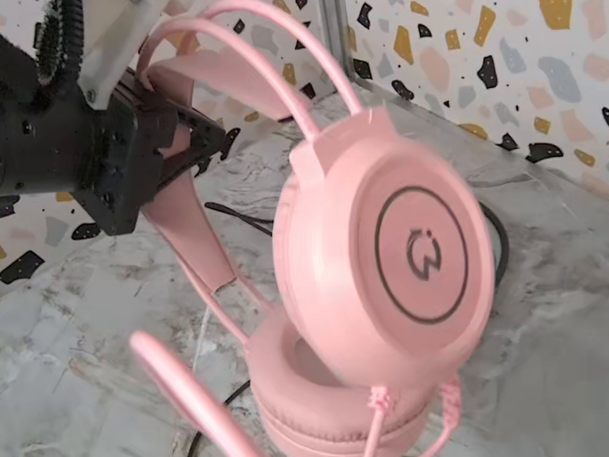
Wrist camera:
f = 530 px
Input: please estimate depth for the point at (185, 207)
a. 33 centimeters
b. 22 centimeters
Output: a
Input: Looking at this photo, is the all-pink plastic over-ear headset seen at (381, 258) farther from the camera than the point at (209, 244)?
a. Yes
b. No
Output: b
Input: Depth of the point at (146, 80) from the viewer?
a. 19 centimeters
b. 28 centimeters
Output: b
Input: i need the depth for the point at (114, 437)
a. 79 centimeters
b. 51 centimeters
c. 121 centimeters
d. 187 centimeters
Output: b
Input: What's the z-distance of the point at (570, 19) from the camera?
a. 55 centimeters
b. 154 centimeters
c. 33 centimeters
d. 92 centimeters
Output: a
Input: Estimate the camera's range to the point at (175, 210).
a. 32 centimeters
b. 64 centimeters
c. 46 centimeters
Output: a
Input: How far away does the point at (330, 5) sit from the point where this was shot?
a. 84 centimeters
b. 54 centimeters
c. 129 centimeters
Output: a
